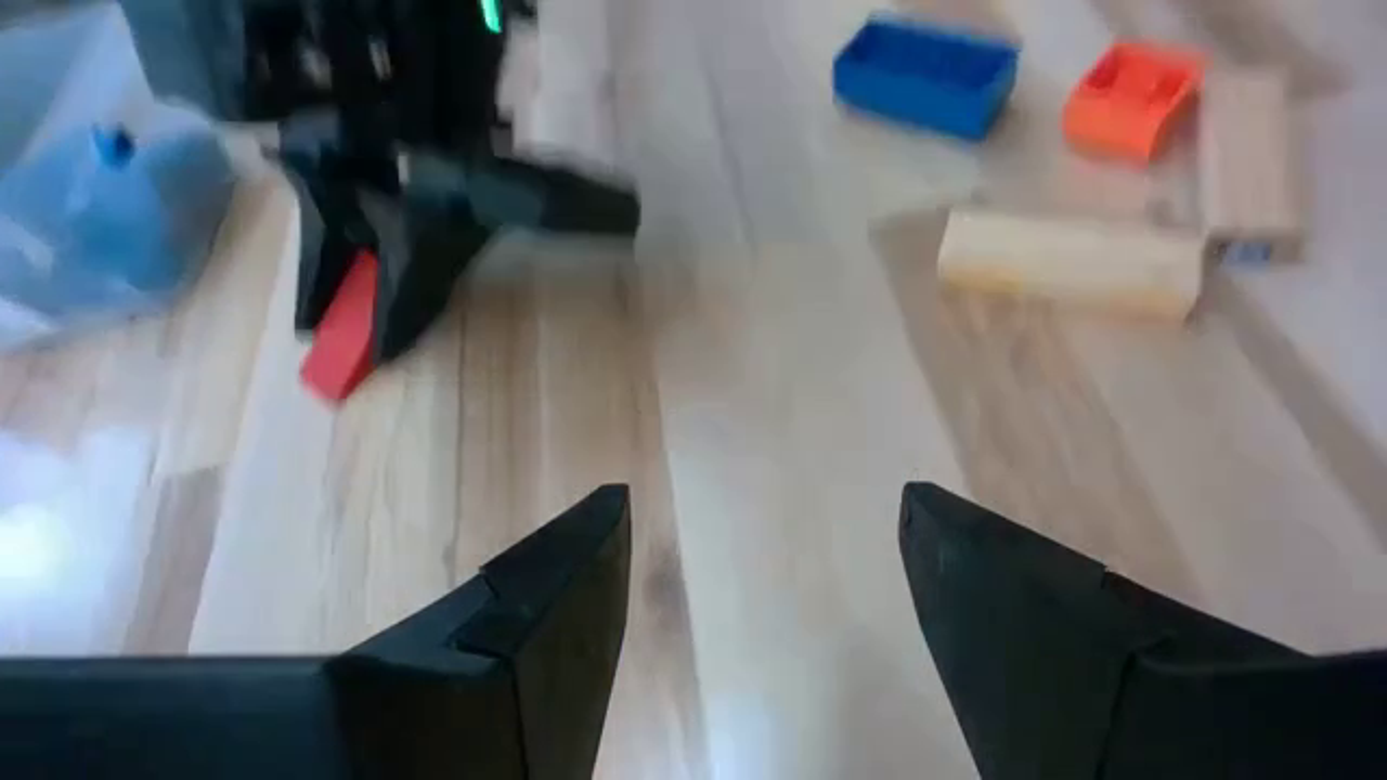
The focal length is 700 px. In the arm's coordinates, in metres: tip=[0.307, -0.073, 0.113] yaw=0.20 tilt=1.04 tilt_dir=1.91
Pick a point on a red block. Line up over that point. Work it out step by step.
Red block: at (334, 369)
Spot straight below the gripper: (825, 696)
Offset right in the picture: about -0.179 m
Offset up in the picture: about 0.129 m
Picture right, in the arm's axes = (cos(yaw), sin(yaw)) = (cos(0.20), sin(0.20)) = (0.980, 0.199)
Picture up, in the arm's axes = (-sin(yaw), cos(yaw)) = (-0.199, 0.980)
Move = offset right * picture right + offset up * picture up = -0.179 * (0.980, 0.199) + 0.129 * (-0.199, 0.980) = (-0.201, 0.091) m
Goal = tip + move = (0.307, -0.073) + (-0.201, 0.091) = (0.106, 0.018) m
Length of the move = sqrt((-0.201)^2 + 0.091^2) = 0.221 m
Lined up before moving (within 0.02 m)? 0.221 >= 0.02, so no
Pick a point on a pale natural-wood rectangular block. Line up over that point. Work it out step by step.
Pale natural-wood rectangular block: at (1123, 267)
Spot straight below the gripper: (825, 696)
Offset right in the picture: about 0.106 m
Offset up in the picture: about 0.112 m
Picture right, in the arm's axes = (cos(yaw), sin(yaw)) = (cos(0.20), sin(0.20)) = (0.980, 0.199)
Picture up, in the arm's axes = (-sin(yaw), cos(yaw)) = (-0.199, 0.980)
Move = offset right * picture right + offset up * picture up = 0.106 * (0.980, 0.199) + 0.112 * (-0.199, 0.980) = (0.082, 0.131) m
Goal = tip + move = (0.307, -0.073) + (0.082, 0.131) = (0.389, 0.058) m
Length of the move = sqrt(0.082^2 + 0.131^2) = 0.155 m
Lined up before moving (within 0.02 m)? 0.155 >= 0.02, so no
